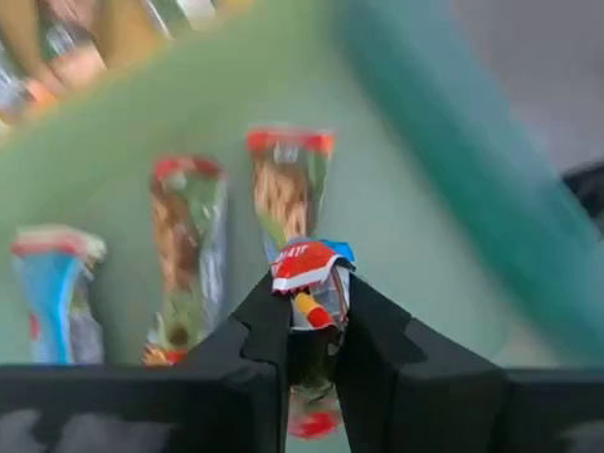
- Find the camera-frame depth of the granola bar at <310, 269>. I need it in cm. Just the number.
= 9.0
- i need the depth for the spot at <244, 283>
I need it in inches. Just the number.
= 7.4
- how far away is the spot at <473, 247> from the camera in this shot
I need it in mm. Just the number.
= 205
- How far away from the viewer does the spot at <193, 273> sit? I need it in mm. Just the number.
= 172
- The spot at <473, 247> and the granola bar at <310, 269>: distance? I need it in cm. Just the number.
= 14.1
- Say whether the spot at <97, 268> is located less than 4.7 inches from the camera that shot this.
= no
